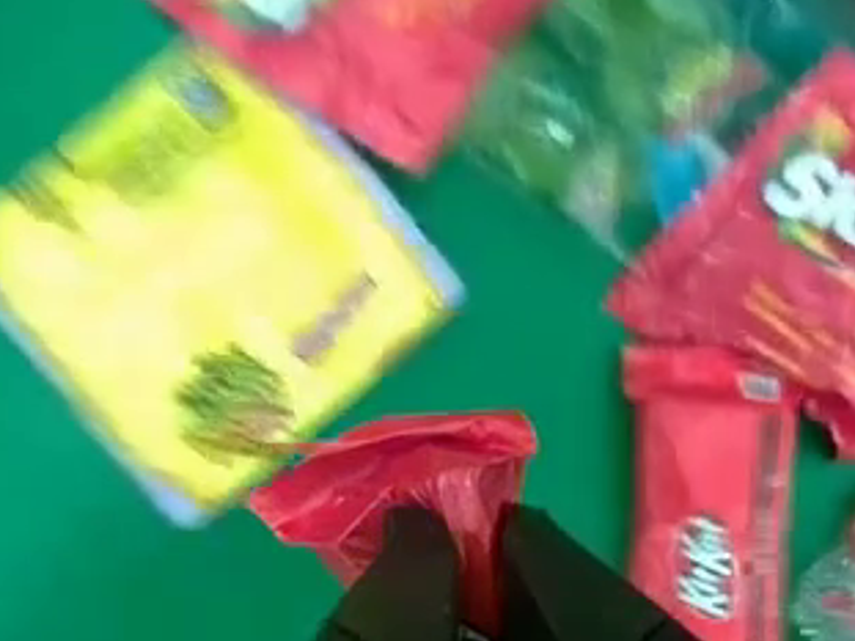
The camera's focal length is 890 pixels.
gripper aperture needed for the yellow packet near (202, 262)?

3.1 inches or so.

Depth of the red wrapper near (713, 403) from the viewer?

The camera is 7.5 inches from the red wrapper near (713, 403).

